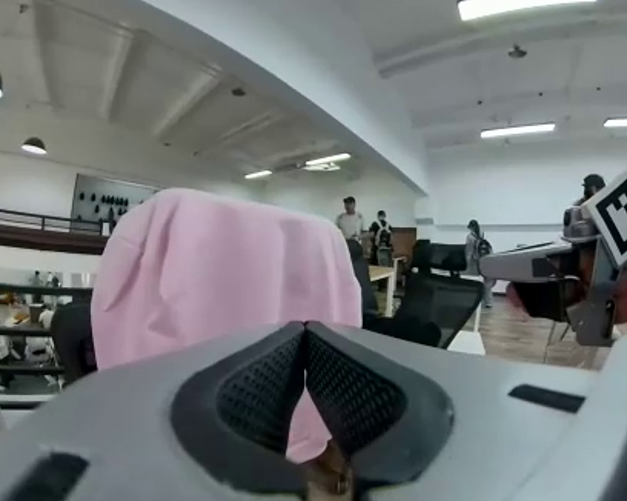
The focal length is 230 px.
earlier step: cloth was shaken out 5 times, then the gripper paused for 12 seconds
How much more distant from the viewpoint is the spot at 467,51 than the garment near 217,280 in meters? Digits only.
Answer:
1.80
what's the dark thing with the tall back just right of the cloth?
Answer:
a black office chair
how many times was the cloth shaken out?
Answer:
5 times
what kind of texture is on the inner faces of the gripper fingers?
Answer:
a grid of small bumps or holes
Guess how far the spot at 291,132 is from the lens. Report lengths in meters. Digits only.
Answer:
5.08
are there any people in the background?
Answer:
yes, a few
